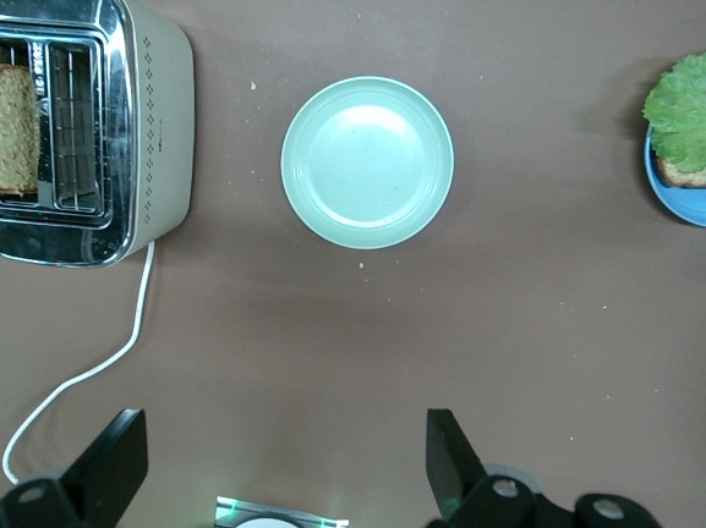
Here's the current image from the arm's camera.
Were the toaster swapped with the lettuce, would the toaster move toward the left side of the frame?
Answer: no
If a scanner bar swept this photo starting at its right side, which would it pass over sooner, the toaster or the lettuce?
Answer: the lettuce
